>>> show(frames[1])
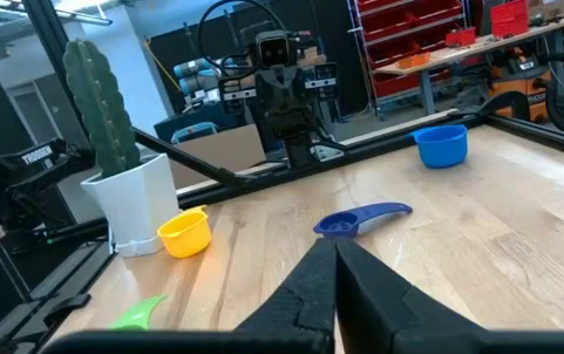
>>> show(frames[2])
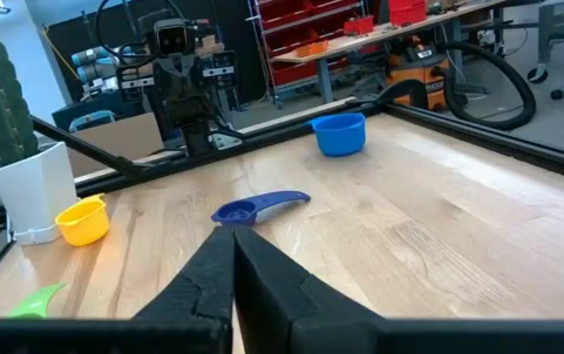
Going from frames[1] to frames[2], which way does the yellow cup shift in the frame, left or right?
Left
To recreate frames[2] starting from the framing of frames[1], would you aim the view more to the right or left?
Right
